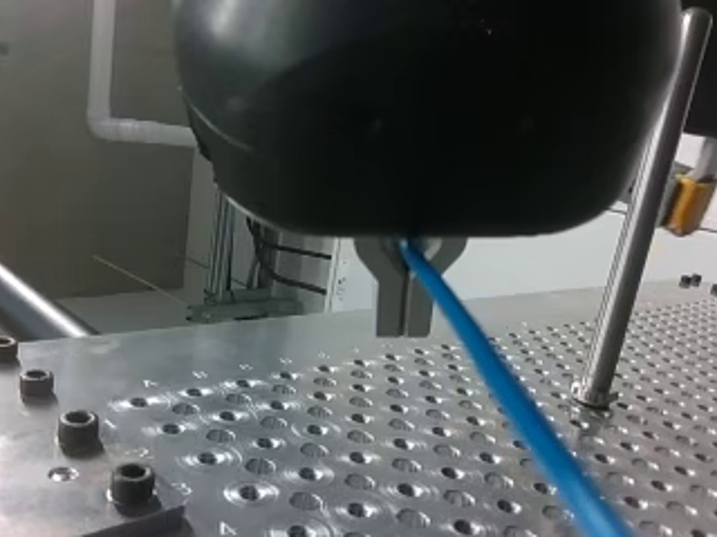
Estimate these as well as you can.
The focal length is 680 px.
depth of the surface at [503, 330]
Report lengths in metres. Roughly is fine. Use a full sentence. The range from the camera to the surface at [503, 330] is 0.38 metres.
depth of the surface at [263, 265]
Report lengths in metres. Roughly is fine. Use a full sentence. The range from the camera to the surface at [263, 265] is 2.17 metres.
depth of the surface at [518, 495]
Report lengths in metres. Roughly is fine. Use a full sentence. The range from the camera to the surface at [518, 495] is 0.20 metres.
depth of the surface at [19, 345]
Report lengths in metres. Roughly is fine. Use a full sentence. The range from the camera to the surface at [19, 345] is 0.24 metres.
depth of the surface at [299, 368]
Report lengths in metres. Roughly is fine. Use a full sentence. The range from the camera to the surface at [299, 368] is 0.27 metres.
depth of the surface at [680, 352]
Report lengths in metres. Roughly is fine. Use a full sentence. The range from the camera to the surface at [680, 352] is 0.40 metres.
